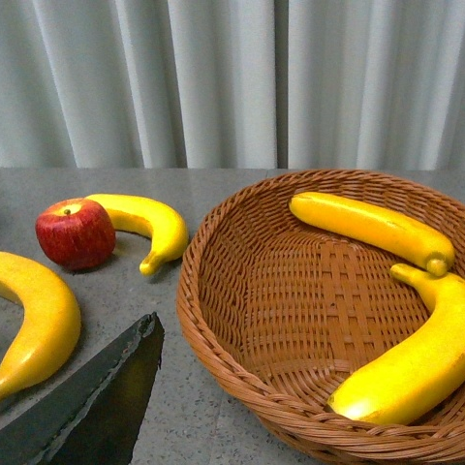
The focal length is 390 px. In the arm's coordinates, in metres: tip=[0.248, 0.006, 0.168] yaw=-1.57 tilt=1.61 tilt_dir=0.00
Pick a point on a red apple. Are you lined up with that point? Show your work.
Red apple: at (76, 232)
Spot straight below the gripper: below the image
Error right in the image: about -0.201 m
Error up in the image: about 0.248 m
Image right, in the arm's axes = (cos(yaw), sin(yaw)) = (cos(-1.57), sin(-1.57)) = (0.001, -1.000)
Image up, in the arm's axes = (-sin(yaw), cos(yaw)) = (1.000, 0.001)
Move = error right * image right + error up * image up = -0.201 * (0.001, -1.000) + 0.248 * (1.000, 0.001) = (0.248, 0.201) m
Target = tip + move = (0.248, 0.006) + (0.248, 0.201) = (0.496, 0.207) m
Distance to move = sqrt(0.248^2 + 0.201^2) = 0.319 m
Lined up (within 0.02 m)? 0.319 >= 0.02, so no
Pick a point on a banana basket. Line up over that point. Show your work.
Banana basket: at (289, 304)
Spot straight below the gripper: below the image
Error right in the image: about 0.000 m
Error up in the image: about 0.187 m
Image right, in the arm's axes = (cos(yaw), sin(yaw)) = (cos(-1.57), sin(-1.57)) = (0.001, -1.000)
Image up, in the arm's axes = (-sin(yaw), cos(yaw)) = (1.000, 0.001)
Move = error right * image right + error up * image up = 0.000 * (0.001, -1.000) + 0.187 * (1.000, 0.001) = (0.187, 0.000) m
Target = tip + move = (0.248, 0.006) + (0.187, 0.000) = (0.435, 0.006) m
Distance to move = sqrt(0.187^2 + 0.000^2) = 0.187 m
Lined up before moving (within 0.02 m)? 0.187 >= 0.02, so no
